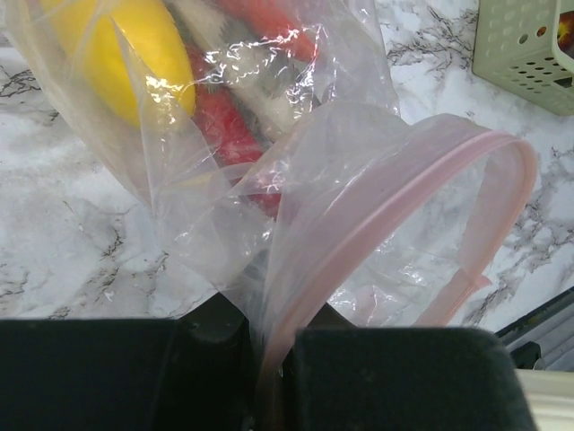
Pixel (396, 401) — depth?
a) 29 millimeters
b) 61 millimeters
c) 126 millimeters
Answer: a)
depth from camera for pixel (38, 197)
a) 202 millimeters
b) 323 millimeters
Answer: a)
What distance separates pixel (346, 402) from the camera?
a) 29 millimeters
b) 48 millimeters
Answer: a)
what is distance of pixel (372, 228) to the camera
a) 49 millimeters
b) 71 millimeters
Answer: b)
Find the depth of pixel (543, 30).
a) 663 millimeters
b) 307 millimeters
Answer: b)
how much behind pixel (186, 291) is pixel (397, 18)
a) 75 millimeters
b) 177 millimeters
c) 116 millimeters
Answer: a)
